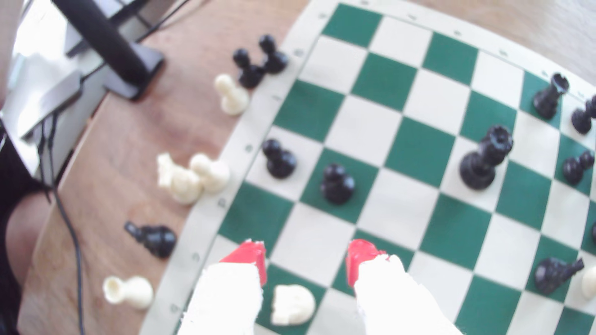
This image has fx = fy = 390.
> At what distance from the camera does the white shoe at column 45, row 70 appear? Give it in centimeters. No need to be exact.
I can't see the white shoe here.
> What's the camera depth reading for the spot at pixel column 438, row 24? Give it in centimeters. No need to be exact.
25 cm
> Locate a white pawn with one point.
column 292, row 304
